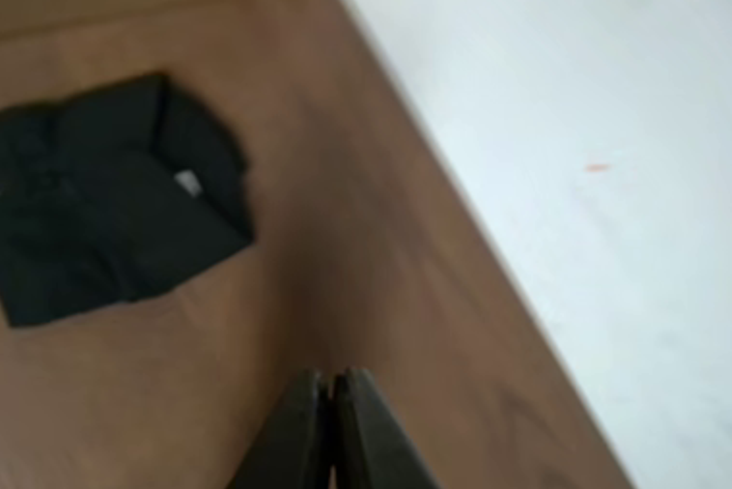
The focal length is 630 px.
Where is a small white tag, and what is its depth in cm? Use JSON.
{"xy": [184, 176], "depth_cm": 50.7}
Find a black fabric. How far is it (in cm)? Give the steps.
Location: (99, 232)
Edges: (84, 94), (133, 299)
Size in the image = √((133 − 84)² + (299 − 94)²) = 211 px
Real size ≈ 16.5 cm
Depth = focal length × real size ÷ size in the image = 630 × 16.5 ÷ 211 = 49.3 cm
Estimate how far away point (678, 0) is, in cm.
50.8
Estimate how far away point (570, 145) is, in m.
0.620
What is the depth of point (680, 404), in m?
0.624
